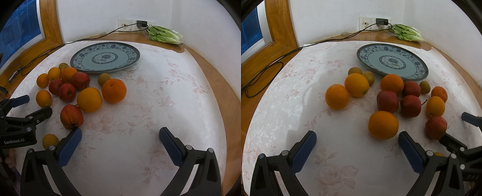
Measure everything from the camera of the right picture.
farther of the plate at 422,69 and the spot at pixel 303,117 - the plate at 422,69
farther of the spot at pixel 364,93 and the tabletop at 345,155 - the spot at pixel 364,93
farther of the spot at pixel 318,167 and the spot at pixel 364,83 - the spot at pixel 364,83
farther of the spot at pixel 338,76 and the spot at pixel 367,43 - the spot at pixel 367,43
d(the plate at 422,69, the spot at pixel 338,76) - 0.20 m
measured distance the spot at pixel 337,57 to the tabletop at 345,155 - 0.22 m
sensor-to-spot at pixel 337,57 distance - 0.24 m
